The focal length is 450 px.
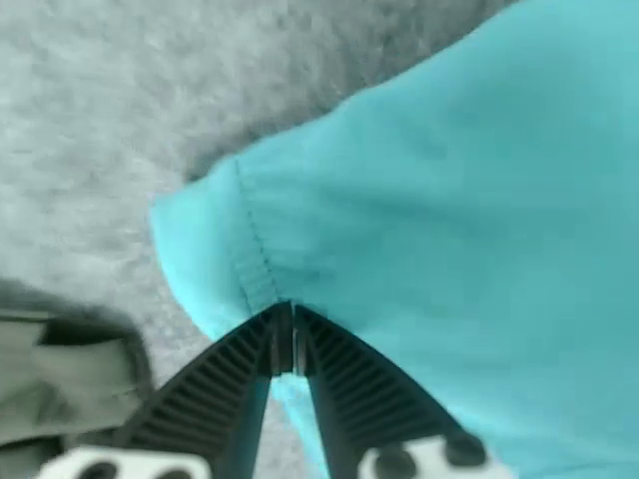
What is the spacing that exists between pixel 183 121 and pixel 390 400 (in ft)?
0.33

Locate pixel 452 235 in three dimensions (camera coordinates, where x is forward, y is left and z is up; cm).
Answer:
(12.7, -3.8, 0.1)

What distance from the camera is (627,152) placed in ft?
0.39

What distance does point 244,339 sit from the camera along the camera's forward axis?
0.369ft

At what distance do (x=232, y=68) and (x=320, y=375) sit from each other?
92mm

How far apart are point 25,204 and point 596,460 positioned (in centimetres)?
19.7

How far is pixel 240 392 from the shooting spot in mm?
95

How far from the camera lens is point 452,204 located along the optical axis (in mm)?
125

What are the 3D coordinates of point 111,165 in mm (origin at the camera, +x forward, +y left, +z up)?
(144, 66, 24)

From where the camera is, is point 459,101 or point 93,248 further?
point 93,248

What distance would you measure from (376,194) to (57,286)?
0.11 m

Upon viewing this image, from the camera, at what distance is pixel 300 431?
0.15 meters

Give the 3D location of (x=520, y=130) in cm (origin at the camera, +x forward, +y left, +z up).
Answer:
(12.1, -5.4, 2.9)

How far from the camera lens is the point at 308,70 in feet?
0.43

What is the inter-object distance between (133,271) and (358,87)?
0.303ft

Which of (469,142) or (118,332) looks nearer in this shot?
(469,142)

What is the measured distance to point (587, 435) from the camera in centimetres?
13.2

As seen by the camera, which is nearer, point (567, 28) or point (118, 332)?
point (567, 28)

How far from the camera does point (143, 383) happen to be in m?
0.15

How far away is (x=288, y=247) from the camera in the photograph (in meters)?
0.13
